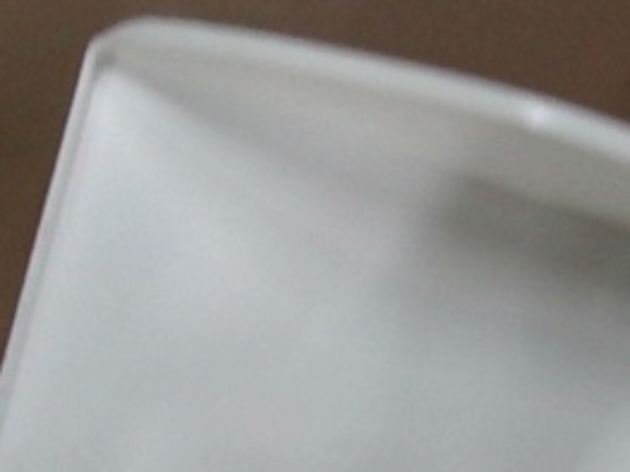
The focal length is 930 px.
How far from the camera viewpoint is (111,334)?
0.21 m

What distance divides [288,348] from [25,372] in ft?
0.20

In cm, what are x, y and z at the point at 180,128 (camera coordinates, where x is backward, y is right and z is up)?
(-20.6, -2.8, 2.2)

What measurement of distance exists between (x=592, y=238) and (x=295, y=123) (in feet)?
0.24

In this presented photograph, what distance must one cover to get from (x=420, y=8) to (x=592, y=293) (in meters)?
0.23

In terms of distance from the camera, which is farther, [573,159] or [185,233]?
[185,233]

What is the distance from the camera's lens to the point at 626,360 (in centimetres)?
22.6

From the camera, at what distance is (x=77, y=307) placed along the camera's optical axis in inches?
7.98

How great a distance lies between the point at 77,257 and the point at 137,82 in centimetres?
3.9

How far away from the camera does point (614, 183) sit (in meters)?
0.18

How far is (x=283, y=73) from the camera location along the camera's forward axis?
17.5 cm

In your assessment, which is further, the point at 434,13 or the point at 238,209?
the point at 434,13

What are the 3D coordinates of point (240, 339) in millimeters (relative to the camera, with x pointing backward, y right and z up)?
(-221, -18, -25)

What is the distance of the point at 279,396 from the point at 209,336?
0.075 feet

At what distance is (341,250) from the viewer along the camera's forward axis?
221mm

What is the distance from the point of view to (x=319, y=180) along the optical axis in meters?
0.21

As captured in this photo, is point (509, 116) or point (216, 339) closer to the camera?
point (509, 116)

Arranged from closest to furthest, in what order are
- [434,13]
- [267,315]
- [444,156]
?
1. [444,156]
2. [267,315]
3. [434,13]

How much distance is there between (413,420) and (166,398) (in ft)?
0.20

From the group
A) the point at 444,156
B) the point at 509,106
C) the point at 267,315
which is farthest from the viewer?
the point at 267,315

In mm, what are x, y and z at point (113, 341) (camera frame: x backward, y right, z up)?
(-209, -45, -24)

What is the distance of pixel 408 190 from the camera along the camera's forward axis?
216mm

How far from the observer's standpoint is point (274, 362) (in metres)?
0.22
